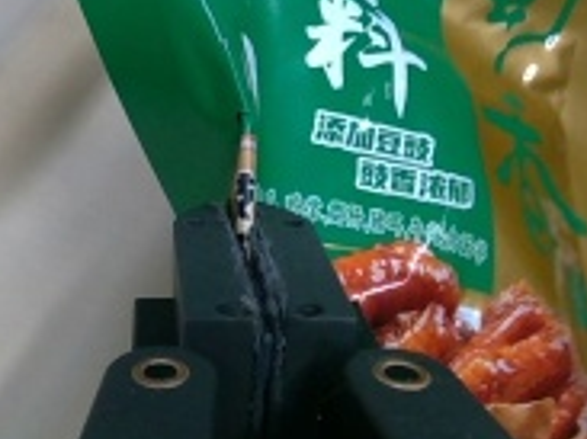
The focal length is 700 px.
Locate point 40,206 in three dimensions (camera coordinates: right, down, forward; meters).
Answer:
(-0.066, -0.003, 0.174)

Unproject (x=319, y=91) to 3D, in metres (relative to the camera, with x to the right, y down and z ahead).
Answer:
(0.004, -0.022, 0.124)

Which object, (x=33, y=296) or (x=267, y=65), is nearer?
(x=267, y=65)

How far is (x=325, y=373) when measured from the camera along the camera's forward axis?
0.08 m

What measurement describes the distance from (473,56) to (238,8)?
64 mm

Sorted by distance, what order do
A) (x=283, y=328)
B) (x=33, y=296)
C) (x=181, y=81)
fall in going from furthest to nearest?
(x=33, y=296) → (x=181, y=81) → (x=283, y=328)

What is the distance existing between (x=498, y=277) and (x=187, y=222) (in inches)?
2.79

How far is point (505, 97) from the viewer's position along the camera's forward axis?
16.1 centimetres

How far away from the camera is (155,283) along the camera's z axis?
172mm

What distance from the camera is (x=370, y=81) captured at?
0.428 feet

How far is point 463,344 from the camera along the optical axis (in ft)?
0.40

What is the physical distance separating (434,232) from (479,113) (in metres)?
0.03

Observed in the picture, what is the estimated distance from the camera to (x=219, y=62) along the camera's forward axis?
10.3cm

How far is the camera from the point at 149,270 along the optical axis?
17.3 cm

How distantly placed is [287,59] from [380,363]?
0.06 m

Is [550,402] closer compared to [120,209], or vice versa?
[550,402]

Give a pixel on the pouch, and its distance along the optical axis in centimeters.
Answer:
[396,75], 13.4 centimeters

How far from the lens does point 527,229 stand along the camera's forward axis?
158 millimetres
